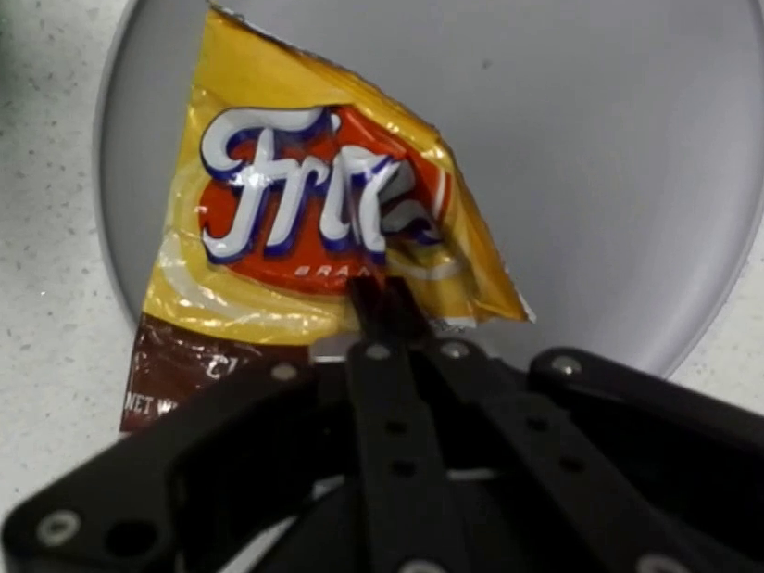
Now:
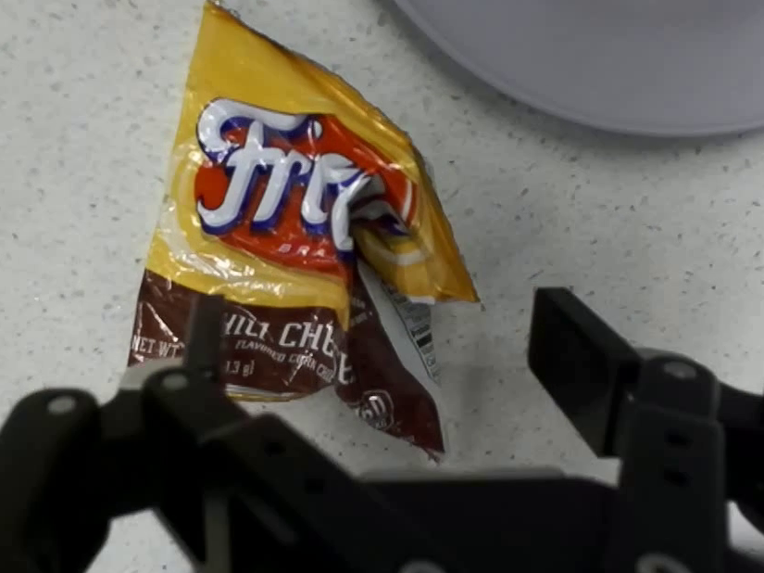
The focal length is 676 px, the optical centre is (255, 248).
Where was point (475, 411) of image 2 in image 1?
out of view
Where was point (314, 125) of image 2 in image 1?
moved
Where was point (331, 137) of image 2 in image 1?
moved
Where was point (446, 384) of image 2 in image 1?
out of view
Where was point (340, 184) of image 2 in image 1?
moved
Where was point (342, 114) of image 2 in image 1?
moved
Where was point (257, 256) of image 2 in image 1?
moved
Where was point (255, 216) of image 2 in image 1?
moved
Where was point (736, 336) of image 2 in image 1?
out of view
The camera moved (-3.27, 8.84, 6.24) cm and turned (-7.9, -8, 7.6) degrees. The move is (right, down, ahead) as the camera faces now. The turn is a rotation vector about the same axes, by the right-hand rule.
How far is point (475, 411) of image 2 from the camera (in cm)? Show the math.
Same point in image 1: out of view, so can't triangulate
Depth by eye ~ 26.9 cm
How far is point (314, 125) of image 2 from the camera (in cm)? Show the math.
Same point in image 1: it moved, so can't triangulate
Depth by eye ~ 18.3 cm
